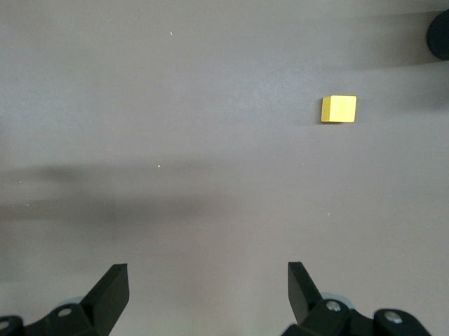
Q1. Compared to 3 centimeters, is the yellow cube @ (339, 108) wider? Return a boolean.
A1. true

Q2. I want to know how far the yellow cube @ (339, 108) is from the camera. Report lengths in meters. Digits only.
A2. 0.522

